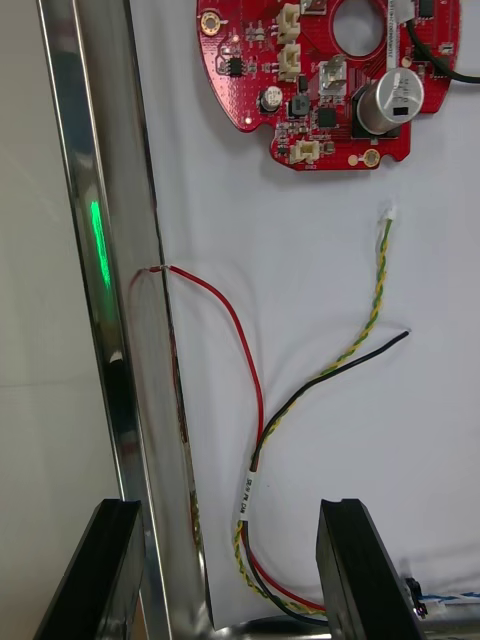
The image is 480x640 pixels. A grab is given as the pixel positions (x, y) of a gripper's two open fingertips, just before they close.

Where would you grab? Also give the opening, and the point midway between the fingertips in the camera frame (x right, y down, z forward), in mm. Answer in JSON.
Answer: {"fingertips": [[352, 54], [399, 162]], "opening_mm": 38, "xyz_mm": [49, -70, 132]}

